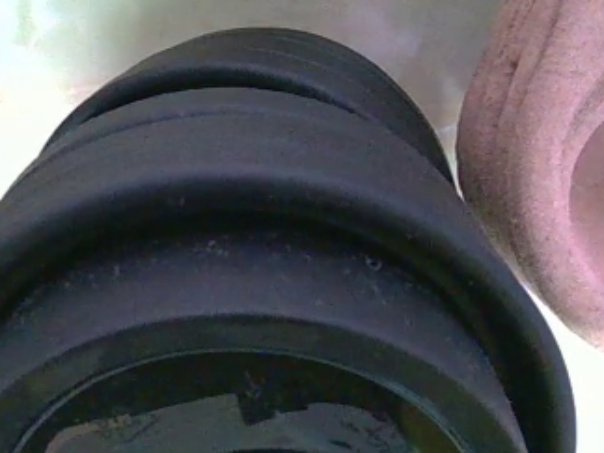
what is distance of the spot at (196, 174) to the camera
Options: 31.9 centimetres | 7.5 centimetres | 15.5 centimetres | 65.5 centimetres
7.5 centimetres
what is distance of the spot at (584, 23) to the camera
Options: 34.7 centimetres | 11.1 centimetres | 19.6 centimetres | 61.4 centimetres
11.1 centimetres
what is distance of the spot at (245, 159) to the camera
Options: 7.7 centimetres | 4.3 centimetres | 24.5 centimetres | 13.7 centimetres
7.7 centimetres
what is distance of the spot at (284, 211) to the camera
Options: 4.5 centimetres | 23.0 centimetres | 7.8 centimetres | 13.3 centimetres
7.8 centimetres
what is distance of the spot at (293, 187) to the camera
Options: 7.6 centimetres | 11.2 centimetres
7.6 centimetres
